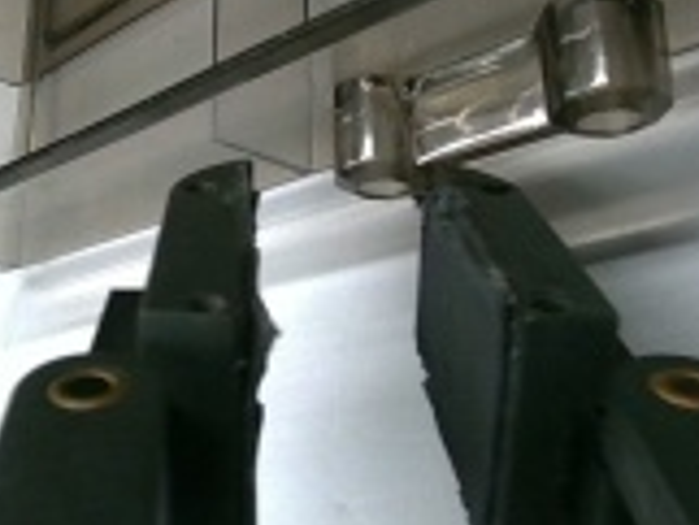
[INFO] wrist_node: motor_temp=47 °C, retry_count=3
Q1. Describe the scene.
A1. Two black gripper fingers reach up from the bottom of the view, with a gap between them. Beyond them is a pale, smooth surface, and a shiny metal fitting with rounded cylindrical ends is at the upper right. A dark diagonal strip crosses the upper left in front of greyish panels.

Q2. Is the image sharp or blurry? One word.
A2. Blurry

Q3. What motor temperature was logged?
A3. 47 °C

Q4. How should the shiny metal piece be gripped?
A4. Line the open fingers up around its bar and close gently, since the polished metal may be slippery.

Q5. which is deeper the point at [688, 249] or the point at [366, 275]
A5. point at [366, 275]

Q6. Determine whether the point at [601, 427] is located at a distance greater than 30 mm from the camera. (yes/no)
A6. Yes

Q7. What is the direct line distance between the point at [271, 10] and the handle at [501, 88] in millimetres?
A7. 68

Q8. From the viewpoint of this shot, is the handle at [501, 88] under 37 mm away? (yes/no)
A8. No

